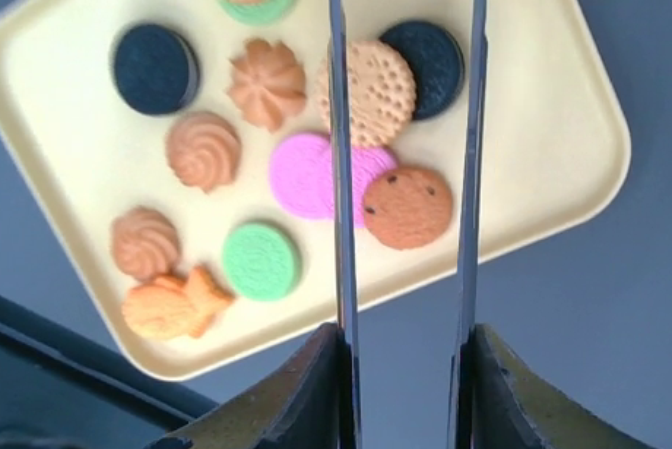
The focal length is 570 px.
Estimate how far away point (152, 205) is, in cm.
32.1
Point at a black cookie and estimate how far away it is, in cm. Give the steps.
Location: (427, 46)
Edge pixels: (410, 20), (447, 107)
Apparent span = √((447 − 410)² + (107 − 20)²) = 95 px
Real span ≈ 4.2 cm
Distance from the camera = focal length × real span / apparent span = 570 × 4.2 / 95 = 25.2 cm
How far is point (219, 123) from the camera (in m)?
0.294
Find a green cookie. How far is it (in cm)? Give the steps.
Location: (257, 255)
Edge pixels: (260, 224), (260, 300)
Apparent span = 300 − 224 = 76 px
Real span ≈ 4.2 cm
Distance from the camera = focal length × real span / apparent span = 570 × 4.2 / 76 = 31.5 cm
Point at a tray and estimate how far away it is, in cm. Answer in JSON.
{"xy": [89, 157], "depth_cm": 32.2}
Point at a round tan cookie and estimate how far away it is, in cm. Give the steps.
Location: (408, 204)
Edge pixels: (364, 208), (452, 208)
Apparent span = 452 − 364 = 88 px
Real span ≈ 4.2 cm
Distance from the camera = focal length × real span / apparent span = 570 × 4.2 / 88 = 27.2 cm
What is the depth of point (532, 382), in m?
0.102
